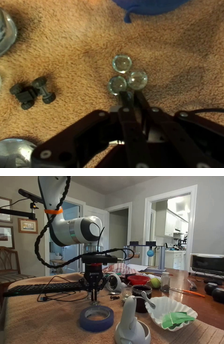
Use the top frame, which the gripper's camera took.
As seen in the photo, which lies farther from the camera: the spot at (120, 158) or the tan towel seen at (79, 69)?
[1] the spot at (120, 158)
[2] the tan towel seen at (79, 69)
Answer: [2]
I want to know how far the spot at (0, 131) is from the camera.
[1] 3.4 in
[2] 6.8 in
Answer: [2]
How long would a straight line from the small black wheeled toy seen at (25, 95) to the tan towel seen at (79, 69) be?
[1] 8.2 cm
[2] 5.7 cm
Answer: [2]
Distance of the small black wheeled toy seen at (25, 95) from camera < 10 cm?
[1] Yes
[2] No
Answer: [2]
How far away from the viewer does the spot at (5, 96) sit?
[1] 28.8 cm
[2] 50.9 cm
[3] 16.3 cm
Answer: [3]
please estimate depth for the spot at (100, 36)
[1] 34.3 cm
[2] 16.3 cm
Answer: [2]
